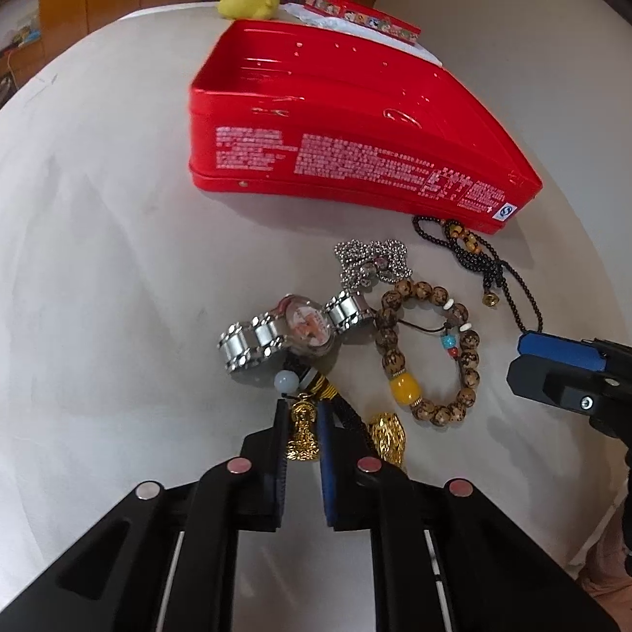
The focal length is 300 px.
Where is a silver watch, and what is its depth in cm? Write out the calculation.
Position in the image: (306, 327)
Opposite edges: (220, 340), (373, 313)
Size in the image = sqrt((373 - 220)**2 + (340 - 313)**2) = 155 px
Physical size ~ 7.1 cm
Depth = focal length * physical size / size in the image = 300 * 7.1 / 155 = 13.7 cm
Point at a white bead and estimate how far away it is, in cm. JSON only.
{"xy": [287, 382], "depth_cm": 12.2}
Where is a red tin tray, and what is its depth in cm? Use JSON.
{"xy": [295, 108], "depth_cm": 11.1}
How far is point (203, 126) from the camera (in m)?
0.115
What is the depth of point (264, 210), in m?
0.160
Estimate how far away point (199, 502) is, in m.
0.063
